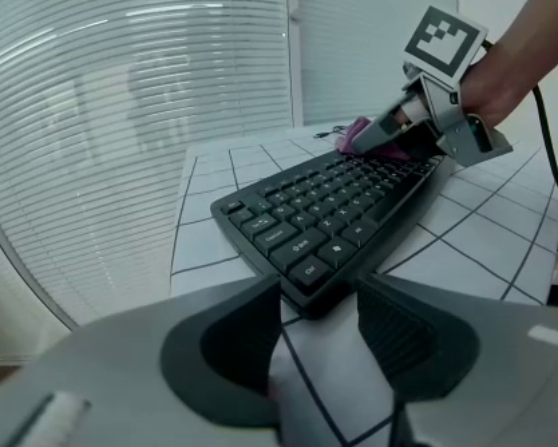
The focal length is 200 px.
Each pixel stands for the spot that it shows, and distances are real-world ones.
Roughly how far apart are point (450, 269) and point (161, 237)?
2.360 ft

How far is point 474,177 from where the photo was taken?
0.655 feet

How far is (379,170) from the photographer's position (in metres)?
0.207

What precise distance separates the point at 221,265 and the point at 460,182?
0.296 meters

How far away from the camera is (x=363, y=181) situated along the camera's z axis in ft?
0.634

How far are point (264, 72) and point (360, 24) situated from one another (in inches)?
15.52

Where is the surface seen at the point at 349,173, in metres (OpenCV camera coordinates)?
(0.078, -0.055, 0.209)

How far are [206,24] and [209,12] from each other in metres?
0.033

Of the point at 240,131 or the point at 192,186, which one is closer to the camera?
the point at 192,186

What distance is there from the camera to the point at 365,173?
0.206 meters

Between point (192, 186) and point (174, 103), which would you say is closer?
point (192, 186)

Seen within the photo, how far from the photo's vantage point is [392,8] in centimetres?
39.9

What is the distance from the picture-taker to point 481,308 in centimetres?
4.5

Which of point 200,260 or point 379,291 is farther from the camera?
point 200,260

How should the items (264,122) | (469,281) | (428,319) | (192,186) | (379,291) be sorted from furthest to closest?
(264,122) > (192,186) > (469,281) > (379,291) > (428,319)

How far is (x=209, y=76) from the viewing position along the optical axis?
0.433 meters

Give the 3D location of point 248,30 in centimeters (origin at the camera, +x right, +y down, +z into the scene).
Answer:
(-11.0, -49.2, 38.5)

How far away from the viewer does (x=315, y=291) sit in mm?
113

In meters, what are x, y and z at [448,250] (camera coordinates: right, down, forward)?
(0.132, 0.029, 0.128)

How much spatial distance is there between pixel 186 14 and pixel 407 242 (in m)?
0.643

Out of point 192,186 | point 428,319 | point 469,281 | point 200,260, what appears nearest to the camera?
point 428,319

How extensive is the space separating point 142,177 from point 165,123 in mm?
161

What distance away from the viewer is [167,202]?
58.6 cm
